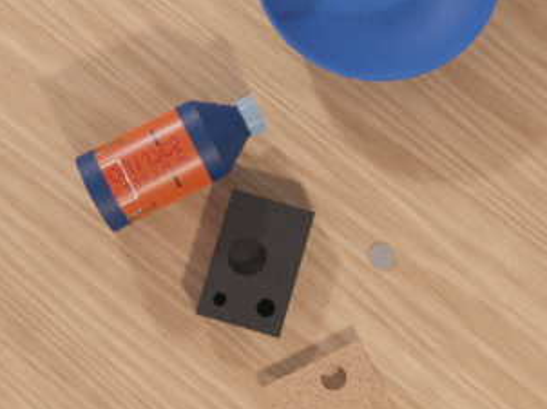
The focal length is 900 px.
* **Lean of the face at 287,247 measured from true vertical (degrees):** 90
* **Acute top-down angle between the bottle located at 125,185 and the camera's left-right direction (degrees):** 27
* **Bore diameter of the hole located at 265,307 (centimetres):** 1.4
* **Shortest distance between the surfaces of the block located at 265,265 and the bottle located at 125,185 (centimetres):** 1.1
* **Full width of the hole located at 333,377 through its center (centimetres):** 1.9
